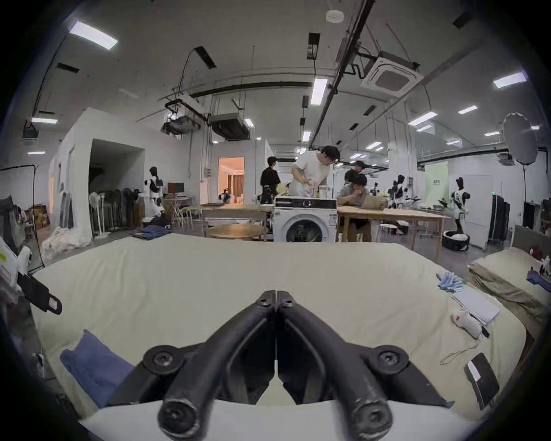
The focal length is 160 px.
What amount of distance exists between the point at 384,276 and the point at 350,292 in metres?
0.21

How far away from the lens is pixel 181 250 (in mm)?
779

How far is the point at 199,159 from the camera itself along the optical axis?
5.53m

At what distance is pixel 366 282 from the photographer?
0.51m

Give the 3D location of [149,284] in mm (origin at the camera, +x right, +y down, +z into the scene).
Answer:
(-424, 216, 414)

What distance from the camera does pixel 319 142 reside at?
836.6cm

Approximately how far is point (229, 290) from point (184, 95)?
4.58 m

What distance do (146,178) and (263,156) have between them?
14.277 feet

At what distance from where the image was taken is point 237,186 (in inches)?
260.66

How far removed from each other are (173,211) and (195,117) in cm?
373.6

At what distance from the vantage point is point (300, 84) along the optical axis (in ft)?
9.88

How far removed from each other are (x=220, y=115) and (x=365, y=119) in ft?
23.44

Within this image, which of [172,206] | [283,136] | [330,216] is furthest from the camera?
[283,136]

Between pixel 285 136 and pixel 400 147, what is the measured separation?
5807mm

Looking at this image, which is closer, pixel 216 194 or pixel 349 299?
pixel 349 299

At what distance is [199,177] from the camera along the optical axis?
5.62m

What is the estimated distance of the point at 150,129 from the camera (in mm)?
3552

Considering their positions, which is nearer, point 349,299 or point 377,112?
point 349,299

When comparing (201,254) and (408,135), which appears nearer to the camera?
(201,254)

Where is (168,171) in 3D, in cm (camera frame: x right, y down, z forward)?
(-370.8, -169.6, 472.6)

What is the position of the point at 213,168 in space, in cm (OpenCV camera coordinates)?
(-256.8, -214.2, 620.0)

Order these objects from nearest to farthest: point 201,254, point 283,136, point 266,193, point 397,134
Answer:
1. point 201,254
2. point 266,193
3. point 397,134
4. point 283,136

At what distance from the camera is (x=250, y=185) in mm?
6310
